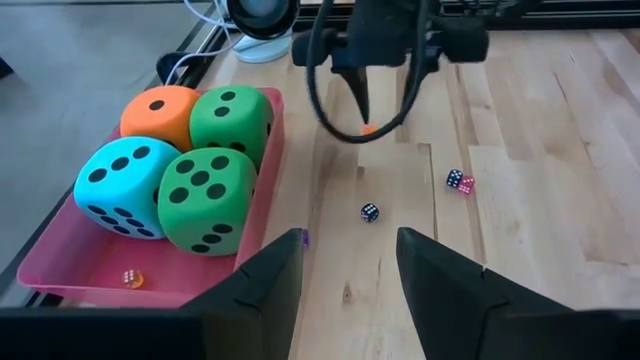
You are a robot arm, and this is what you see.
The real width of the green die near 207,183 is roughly 8.1cm.
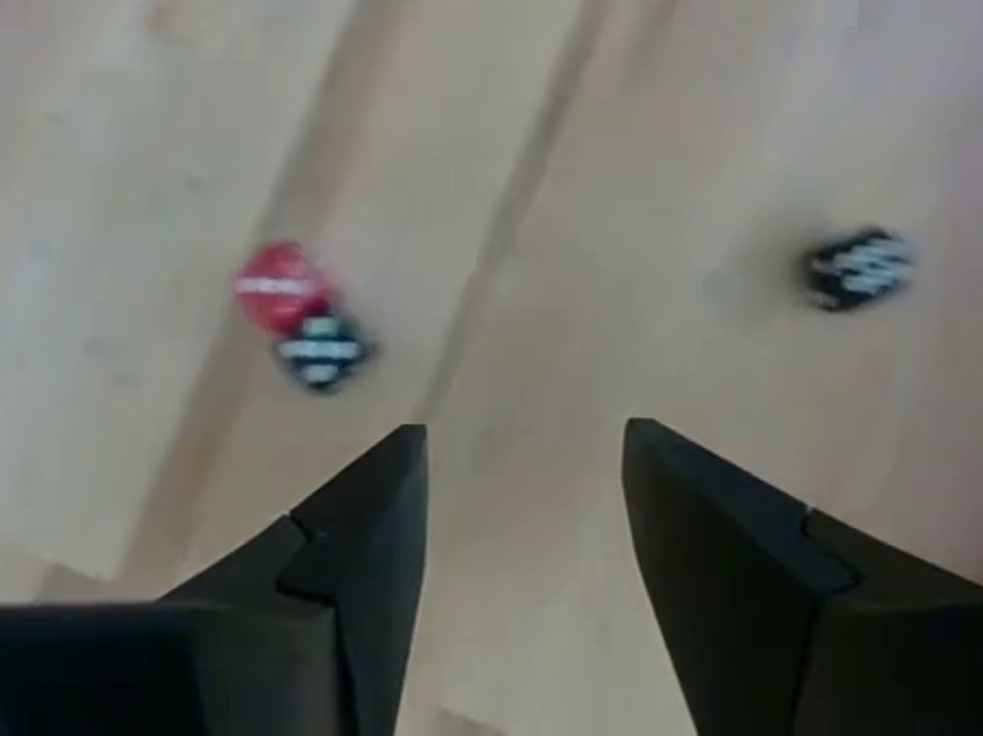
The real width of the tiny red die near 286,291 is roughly 1.5cm.
